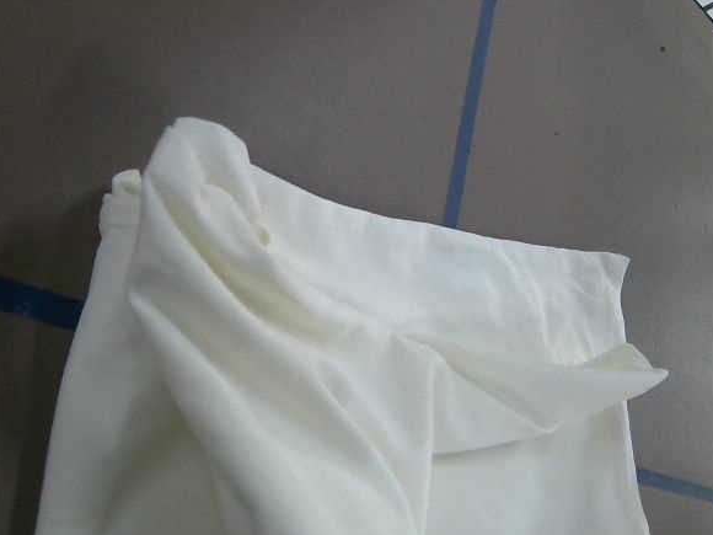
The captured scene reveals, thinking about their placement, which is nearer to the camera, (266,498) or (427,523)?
(266,498)

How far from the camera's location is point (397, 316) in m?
0.248

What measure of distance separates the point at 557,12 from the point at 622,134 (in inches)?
3.78

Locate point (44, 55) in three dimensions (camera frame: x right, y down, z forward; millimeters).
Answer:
(-101, -69, 185)

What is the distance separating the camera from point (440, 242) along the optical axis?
273 millimetres

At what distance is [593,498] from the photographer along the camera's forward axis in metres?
0.323

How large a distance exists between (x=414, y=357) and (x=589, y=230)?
0.604ft

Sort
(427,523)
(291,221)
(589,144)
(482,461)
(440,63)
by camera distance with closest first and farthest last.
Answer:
(291,221), (427,523), (482,461), (440,63), (589,144)

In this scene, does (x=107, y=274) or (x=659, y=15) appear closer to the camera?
(x=107, y=274)

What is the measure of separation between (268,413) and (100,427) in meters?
0.051

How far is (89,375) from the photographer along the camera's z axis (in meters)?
0.174

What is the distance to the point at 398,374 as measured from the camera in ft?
0.769

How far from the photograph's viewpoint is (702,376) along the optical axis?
0.431 meters

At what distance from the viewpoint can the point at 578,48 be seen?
0.381 m

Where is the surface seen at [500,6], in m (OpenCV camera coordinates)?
(0.084, -0.152, 0.336)

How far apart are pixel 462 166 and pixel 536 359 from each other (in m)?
0.107

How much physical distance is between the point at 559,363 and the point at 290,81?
202 millimetres

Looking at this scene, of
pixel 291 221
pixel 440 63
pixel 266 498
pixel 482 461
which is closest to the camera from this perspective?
pixel 266 498

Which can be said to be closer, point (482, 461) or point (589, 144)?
point (482, 461)

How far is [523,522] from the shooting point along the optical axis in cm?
28.7

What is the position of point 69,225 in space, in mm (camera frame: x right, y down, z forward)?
(-92, -13, 182)

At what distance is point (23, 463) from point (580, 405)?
257mm

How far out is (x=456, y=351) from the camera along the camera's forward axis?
0.862ft
